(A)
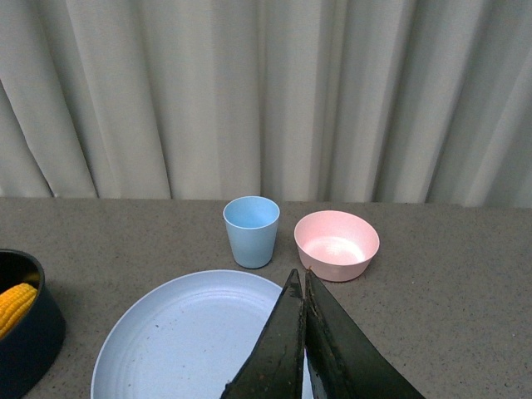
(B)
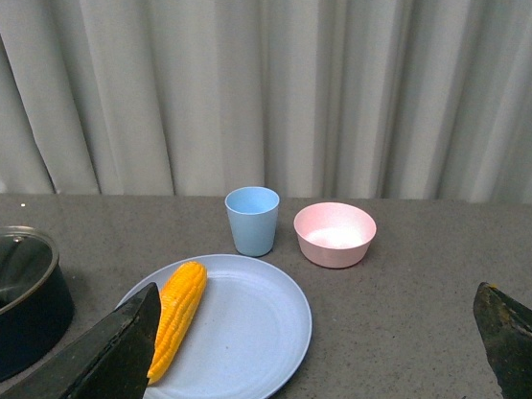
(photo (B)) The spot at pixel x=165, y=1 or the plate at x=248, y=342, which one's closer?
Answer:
plate at x=248, y=342
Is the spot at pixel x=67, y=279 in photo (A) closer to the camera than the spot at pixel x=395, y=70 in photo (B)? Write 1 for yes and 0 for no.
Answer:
1
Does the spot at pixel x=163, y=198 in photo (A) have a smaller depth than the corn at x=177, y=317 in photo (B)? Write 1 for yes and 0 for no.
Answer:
0
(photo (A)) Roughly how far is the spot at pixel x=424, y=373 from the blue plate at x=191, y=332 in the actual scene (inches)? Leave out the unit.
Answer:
10.1
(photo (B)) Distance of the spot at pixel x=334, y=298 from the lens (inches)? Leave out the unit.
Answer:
19.1
